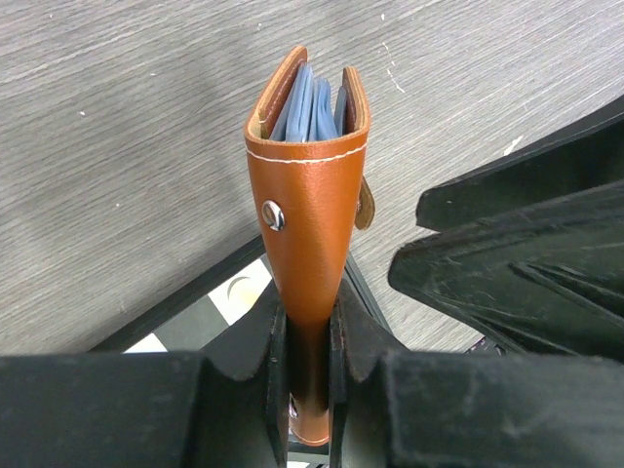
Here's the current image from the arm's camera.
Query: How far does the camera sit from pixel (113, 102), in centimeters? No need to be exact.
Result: ~24 cm
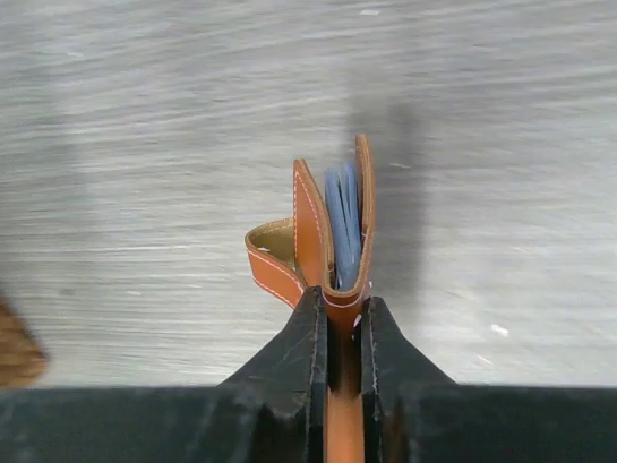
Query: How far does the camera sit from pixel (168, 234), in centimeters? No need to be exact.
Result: ~28 cm
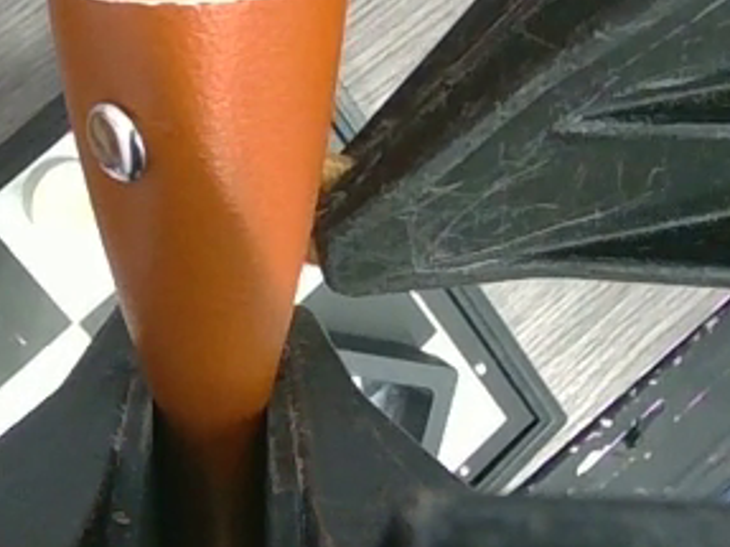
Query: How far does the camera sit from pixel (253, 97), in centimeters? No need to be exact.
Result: ~8 cm
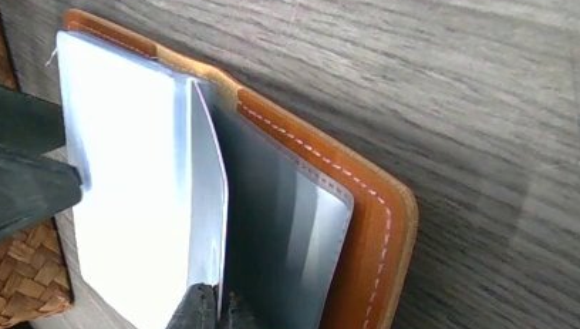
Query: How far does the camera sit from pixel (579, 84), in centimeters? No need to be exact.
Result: ~9 cm
